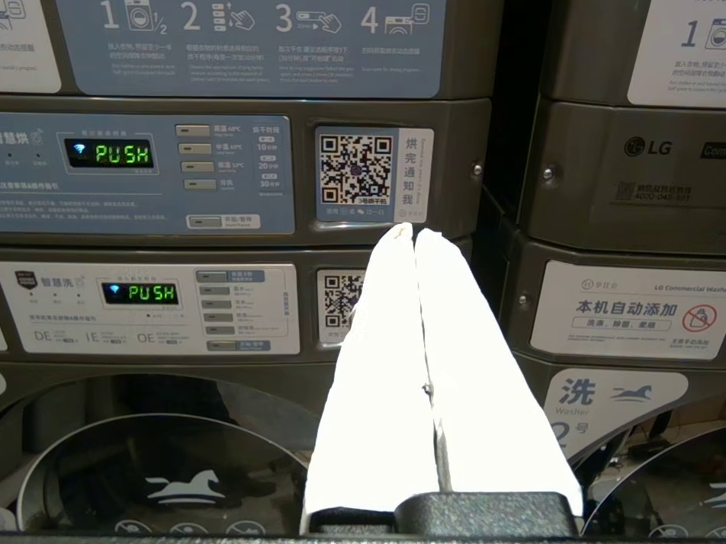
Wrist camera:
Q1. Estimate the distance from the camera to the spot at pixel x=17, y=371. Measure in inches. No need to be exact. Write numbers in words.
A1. twenty-one inches

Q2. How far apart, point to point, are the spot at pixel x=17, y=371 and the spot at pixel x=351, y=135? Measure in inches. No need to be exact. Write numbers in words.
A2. seventeen inches

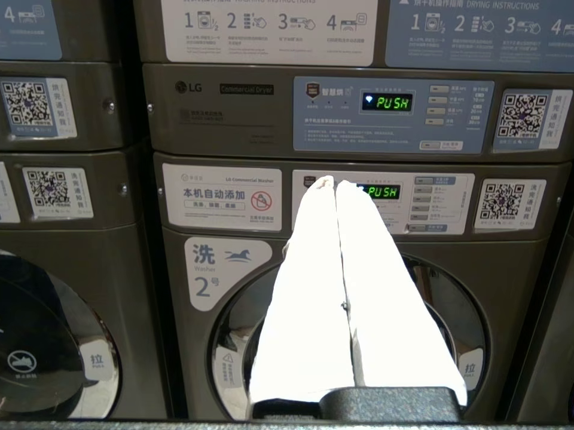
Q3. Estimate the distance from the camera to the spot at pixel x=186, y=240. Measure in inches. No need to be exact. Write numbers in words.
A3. twenty-six inches

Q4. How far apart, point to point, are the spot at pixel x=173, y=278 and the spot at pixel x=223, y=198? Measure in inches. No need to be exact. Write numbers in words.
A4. seven inches

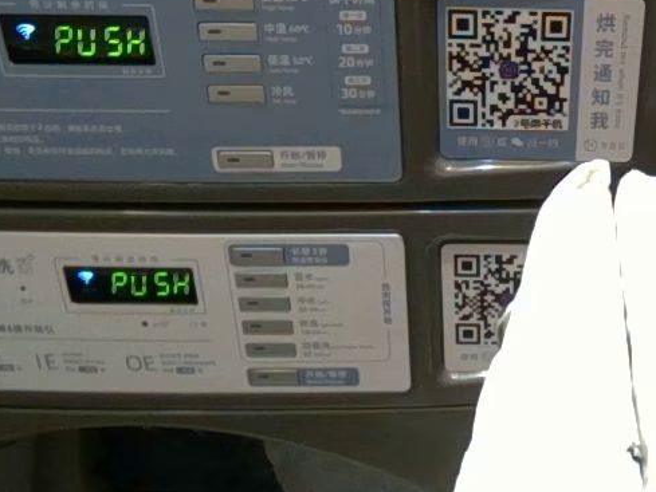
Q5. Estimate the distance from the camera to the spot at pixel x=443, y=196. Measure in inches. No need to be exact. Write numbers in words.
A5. eighteen inches

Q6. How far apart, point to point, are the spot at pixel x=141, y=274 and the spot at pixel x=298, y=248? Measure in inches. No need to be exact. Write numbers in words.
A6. three inches

